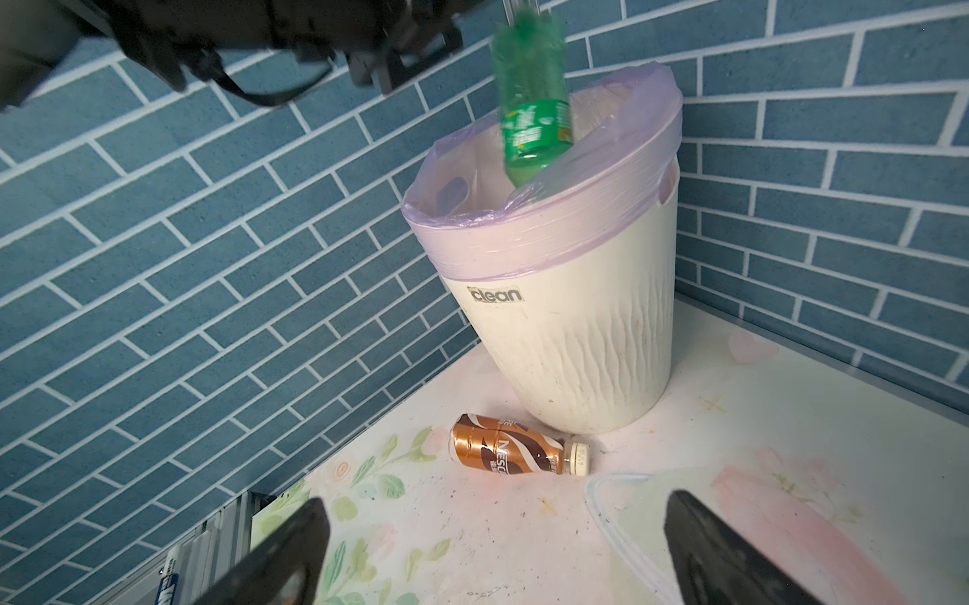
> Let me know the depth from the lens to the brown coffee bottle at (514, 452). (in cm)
About 39.4 cm from the camera.
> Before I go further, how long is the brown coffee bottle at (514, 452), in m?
Maybe 0.164 m.
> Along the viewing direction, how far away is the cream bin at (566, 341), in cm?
I'd estimate 31.5 cm.
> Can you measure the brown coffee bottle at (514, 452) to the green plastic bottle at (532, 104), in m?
Roughly 0.330 m in a straight line.
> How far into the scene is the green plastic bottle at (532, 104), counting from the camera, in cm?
Looks like 28.1 cm.
